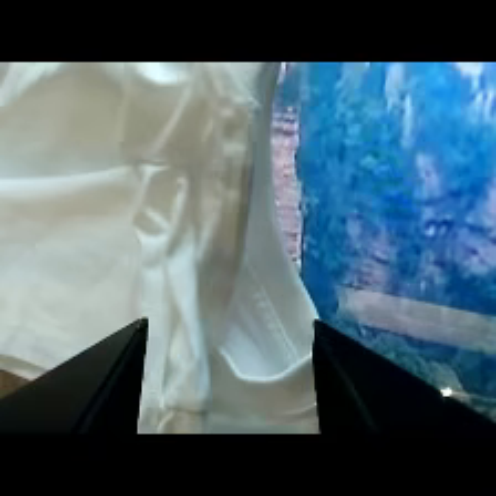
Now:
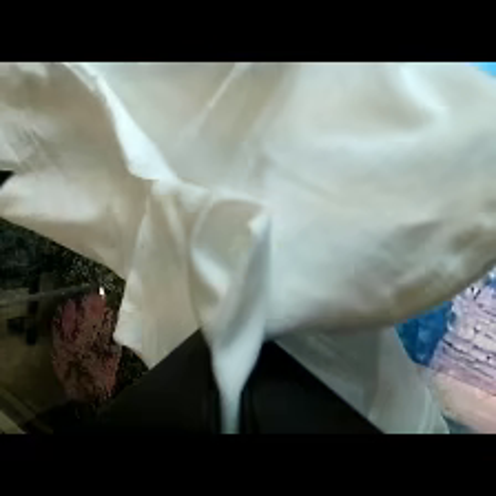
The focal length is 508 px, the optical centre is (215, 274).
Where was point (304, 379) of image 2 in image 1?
on the gripper
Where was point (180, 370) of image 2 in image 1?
on the gripper
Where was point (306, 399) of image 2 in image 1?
on the gripper
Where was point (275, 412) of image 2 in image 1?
on the gripper
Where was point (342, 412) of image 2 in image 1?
on the gripper
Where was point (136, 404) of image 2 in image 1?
on the gripper
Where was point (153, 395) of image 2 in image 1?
on the gripper
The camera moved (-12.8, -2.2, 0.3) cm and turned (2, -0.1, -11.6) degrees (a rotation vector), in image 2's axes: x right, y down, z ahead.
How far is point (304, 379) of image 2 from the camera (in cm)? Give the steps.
Same point in image 1: it moves with the camera, so can't triangulate
Depth by eye ≈ 12.0 cm
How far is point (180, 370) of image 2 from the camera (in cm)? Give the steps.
Same point in image 1: it moves with the camera, so can't triangulate
Depth by eye ≈ 12.5 cm
